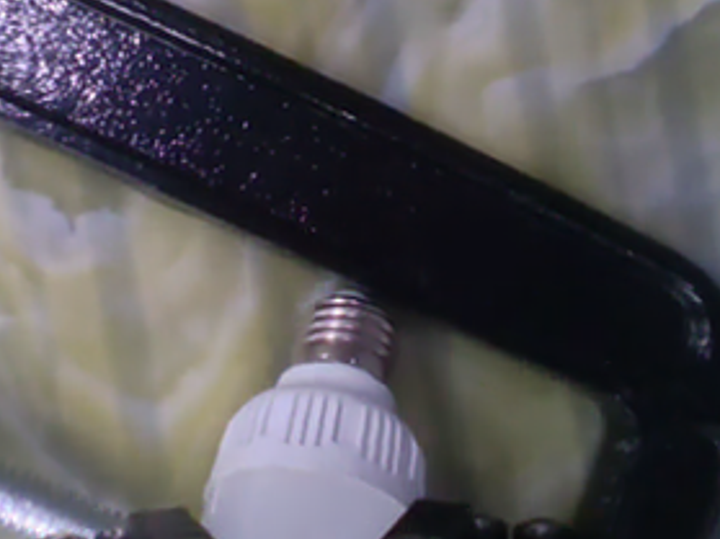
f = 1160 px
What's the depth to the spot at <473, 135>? Maybe 0.315 m.
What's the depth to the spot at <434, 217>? Maybe 0.300 m.
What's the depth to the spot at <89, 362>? Maybe 0.297 m.
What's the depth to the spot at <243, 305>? Maybe 0.305 m.
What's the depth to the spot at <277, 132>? Maybe 0.291 m.
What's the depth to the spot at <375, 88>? Maybe 0.310 m.
